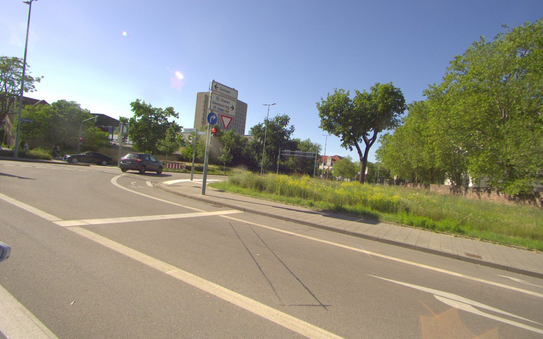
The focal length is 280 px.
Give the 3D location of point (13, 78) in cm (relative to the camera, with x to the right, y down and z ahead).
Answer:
(-4705, -1719, 5061)

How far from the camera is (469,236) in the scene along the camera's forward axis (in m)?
9.60

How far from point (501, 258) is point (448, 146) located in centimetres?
3436

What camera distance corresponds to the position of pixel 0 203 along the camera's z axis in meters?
6.80

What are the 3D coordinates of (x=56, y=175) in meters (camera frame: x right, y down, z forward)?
(-11.37, -0.09, 14.72)

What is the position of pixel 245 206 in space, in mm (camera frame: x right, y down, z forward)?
(-1117, 1162, 11318)

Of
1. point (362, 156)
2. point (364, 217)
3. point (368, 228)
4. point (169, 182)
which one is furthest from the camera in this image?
point (362, 156)

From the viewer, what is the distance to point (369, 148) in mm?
27626

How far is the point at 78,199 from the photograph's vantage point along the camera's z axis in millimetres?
8737

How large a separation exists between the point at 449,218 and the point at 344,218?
14.2 feet

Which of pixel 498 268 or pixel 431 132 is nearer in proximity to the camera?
pixel 498 268

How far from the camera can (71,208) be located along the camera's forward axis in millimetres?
7316

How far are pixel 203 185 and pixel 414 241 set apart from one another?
1326cm

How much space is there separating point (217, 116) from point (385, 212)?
8.91m

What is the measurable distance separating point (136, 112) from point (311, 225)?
2080 inches

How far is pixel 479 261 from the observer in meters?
7.01

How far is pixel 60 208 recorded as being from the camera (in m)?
7.23

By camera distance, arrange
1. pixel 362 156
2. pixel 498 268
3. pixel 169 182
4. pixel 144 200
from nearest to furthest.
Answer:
pixel 498 268 < pixel 144 200 < pixel 169 182 < pixel 362 156

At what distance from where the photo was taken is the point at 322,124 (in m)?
27.6

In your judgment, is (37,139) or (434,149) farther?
(37,139)

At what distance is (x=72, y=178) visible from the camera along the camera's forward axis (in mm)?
14235

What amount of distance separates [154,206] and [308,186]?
8.70 meters

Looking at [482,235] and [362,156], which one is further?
[362,156]
